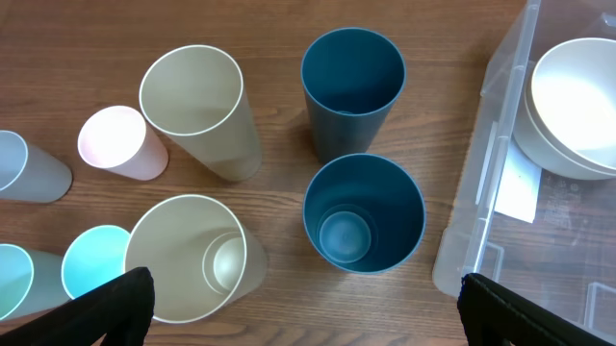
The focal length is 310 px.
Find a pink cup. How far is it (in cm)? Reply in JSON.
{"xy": [120, 147], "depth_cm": 36.5}
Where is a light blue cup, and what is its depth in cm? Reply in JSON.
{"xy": [92, 262], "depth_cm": 33.6}
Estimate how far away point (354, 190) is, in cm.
31.9
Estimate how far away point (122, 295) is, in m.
0.079
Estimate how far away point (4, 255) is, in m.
0.330
